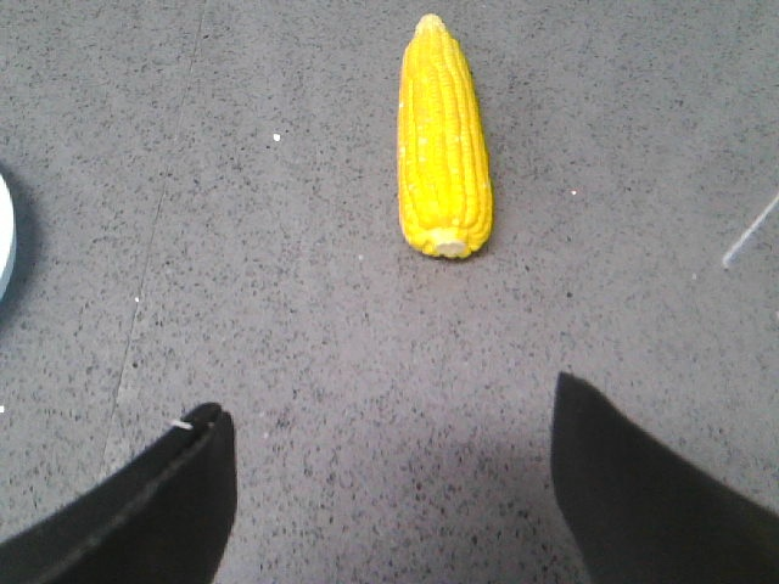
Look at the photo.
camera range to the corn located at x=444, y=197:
12 in
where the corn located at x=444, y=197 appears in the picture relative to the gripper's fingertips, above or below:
Above
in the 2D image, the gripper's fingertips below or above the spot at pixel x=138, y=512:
Above
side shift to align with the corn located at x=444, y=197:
Right: 1 in
